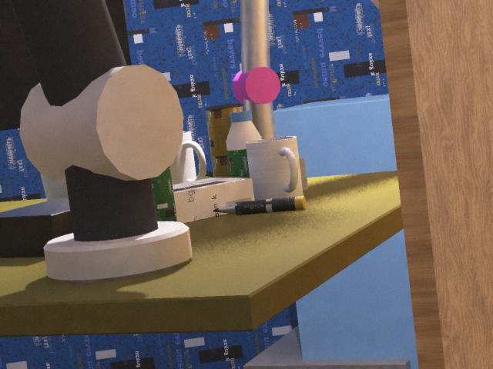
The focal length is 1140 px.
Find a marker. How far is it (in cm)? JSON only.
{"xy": [265, 206], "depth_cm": 140.4}
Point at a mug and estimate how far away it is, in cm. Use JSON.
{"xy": [274, 167], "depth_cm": 147.6}
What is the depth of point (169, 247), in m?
1.074
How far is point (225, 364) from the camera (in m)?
4.073
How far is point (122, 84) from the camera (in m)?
1.052
